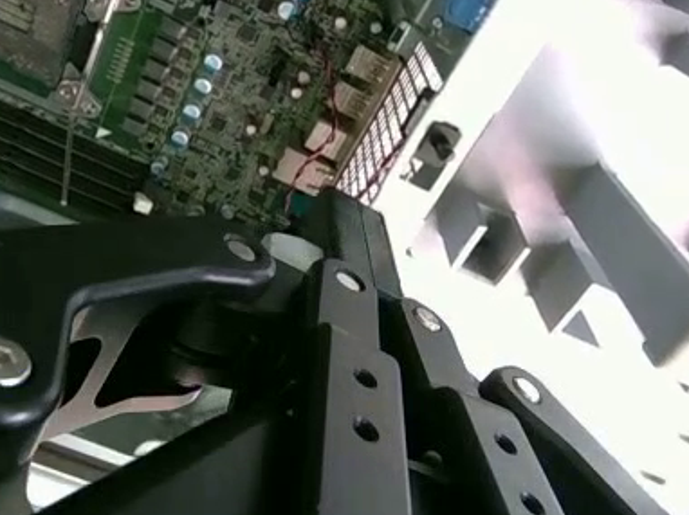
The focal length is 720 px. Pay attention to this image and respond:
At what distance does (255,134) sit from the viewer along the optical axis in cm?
34.9

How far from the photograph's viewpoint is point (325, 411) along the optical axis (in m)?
0.08

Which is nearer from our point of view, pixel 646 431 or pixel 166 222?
pixel 166 222

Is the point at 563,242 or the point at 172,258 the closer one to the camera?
the point at 172,258

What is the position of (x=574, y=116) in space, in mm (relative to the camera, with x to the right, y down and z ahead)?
(114, -70, 369)

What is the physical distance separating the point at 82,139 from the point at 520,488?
0.31 meters

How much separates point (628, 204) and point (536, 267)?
0.248 ft

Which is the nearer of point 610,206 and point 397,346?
point 397,346

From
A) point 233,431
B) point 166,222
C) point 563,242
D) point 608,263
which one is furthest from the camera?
point 563,242

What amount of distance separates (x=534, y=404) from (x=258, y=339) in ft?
0.15

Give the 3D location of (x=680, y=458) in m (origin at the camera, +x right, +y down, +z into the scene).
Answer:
(0.229, 0.138, 0.501)

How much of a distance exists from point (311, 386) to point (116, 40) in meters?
0.28

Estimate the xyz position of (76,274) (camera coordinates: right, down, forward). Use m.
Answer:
(-0.034, 0.002, 0.088)

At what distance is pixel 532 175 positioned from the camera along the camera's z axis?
1.260 feet

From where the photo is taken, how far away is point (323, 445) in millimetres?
76

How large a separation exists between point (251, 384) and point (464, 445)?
0.04 m

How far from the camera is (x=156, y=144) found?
0.35m

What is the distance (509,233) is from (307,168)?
11.4cm

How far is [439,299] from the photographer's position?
1.401 feet

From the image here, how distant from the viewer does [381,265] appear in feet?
0.46

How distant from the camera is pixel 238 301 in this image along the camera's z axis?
109mm

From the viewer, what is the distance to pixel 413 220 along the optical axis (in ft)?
0.68

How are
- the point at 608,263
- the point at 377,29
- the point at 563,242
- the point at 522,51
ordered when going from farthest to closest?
the point at 563,242
the point at 608,263
the point at 377,29
the point at 522,51
